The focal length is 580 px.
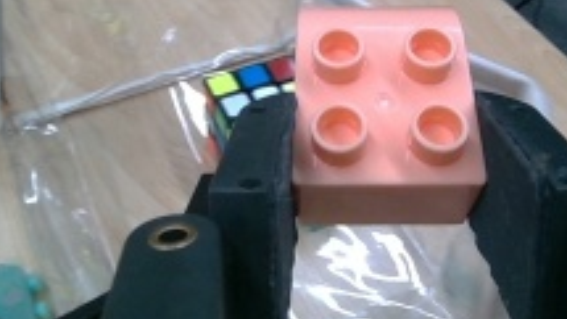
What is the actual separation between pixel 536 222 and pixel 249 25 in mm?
392

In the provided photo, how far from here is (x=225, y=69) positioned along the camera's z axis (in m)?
0.413

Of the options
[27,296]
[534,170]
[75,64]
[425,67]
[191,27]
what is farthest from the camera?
[191,27]

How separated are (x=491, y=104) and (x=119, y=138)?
1.016 feet

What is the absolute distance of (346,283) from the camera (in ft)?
1.080

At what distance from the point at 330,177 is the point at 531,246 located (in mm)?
32

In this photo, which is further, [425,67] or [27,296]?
[27,296]

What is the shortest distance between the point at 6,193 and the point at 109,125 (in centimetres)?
7.0

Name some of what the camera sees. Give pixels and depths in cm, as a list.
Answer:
- pink brick [383, 109]: 9.9 cm

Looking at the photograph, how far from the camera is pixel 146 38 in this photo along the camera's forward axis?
425 mm

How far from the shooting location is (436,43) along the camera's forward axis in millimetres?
106

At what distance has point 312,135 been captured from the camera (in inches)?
3.60

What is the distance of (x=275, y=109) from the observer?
9.7cm

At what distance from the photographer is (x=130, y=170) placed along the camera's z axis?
0.359m

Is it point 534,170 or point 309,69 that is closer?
point 534,170

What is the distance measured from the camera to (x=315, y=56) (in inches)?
3.96

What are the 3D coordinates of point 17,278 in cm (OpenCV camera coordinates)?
(-12.9, 5.7, 29.9)

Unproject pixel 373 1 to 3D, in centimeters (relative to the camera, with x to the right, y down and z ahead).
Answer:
(7.6, -13.4, 47.1)
